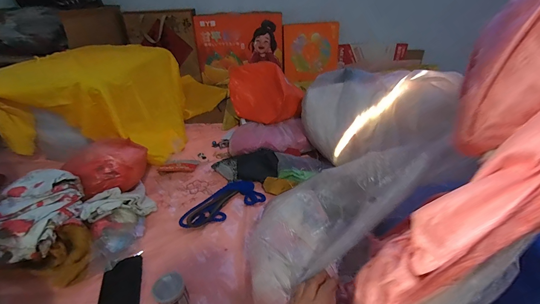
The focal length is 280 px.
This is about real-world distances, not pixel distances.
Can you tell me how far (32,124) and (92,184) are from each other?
41.5cm

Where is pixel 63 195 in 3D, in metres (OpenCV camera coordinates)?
(-0.439, 0.092, 0.590)

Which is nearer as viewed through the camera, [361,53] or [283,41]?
[283,41]

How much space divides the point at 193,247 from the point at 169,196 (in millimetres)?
194

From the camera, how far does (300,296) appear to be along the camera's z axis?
42.3 cm

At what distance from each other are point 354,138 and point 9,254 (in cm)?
79.4

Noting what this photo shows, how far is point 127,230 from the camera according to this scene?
0.639 meters

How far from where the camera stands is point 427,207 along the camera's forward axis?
0.326 m

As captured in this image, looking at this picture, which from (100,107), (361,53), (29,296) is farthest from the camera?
(361,53)

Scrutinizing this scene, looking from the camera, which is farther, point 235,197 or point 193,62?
point 193,62

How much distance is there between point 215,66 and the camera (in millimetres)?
1497

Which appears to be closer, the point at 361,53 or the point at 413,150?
the point at 413,150

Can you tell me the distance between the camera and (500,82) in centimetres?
29.9

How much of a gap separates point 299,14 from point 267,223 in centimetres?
145.2

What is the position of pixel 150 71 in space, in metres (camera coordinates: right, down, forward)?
(-0.409, -0.276, 0.954)

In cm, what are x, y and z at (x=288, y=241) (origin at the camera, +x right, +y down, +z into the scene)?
(3.3, 16.2, 50.5)

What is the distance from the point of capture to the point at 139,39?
4.587 feet

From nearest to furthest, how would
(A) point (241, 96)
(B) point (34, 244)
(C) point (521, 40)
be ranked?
(C) point (521, 40) < (B) point (34, 244) < (A) point (241, 96)

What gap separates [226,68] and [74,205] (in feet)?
3.564

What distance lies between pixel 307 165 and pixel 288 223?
11.78 inches

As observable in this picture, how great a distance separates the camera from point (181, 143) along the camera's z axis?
3.179ft

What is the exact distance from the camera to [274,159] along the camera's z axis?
2.739 ft

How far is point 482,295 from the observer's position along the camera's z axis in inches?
13.73
